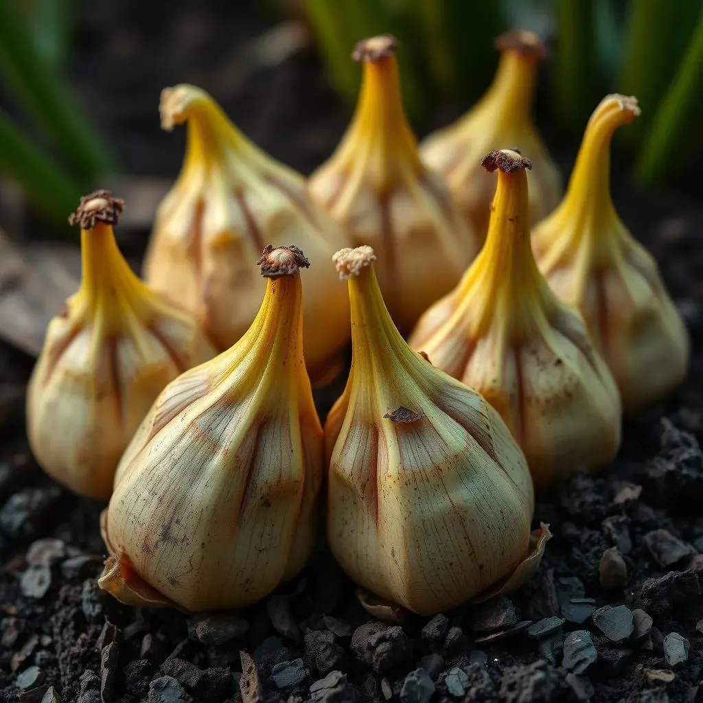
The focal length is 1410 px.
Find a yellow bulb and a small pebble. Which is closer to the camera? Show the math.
Yellow bulb: at (611, 272), depth ~ 26.9 cm
Small pebble: at (216, 627), depth ~ 24.4 cm
Compare the depths: 24.4 < 26.9
Answer: small pebble
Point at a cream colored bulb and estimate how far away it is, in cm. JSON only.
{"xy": [420, 471], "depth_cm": 22.8}
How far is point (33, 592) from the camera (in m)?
0.27
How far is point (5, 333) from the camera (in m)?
0.32
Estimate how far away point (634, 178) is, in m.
0.35
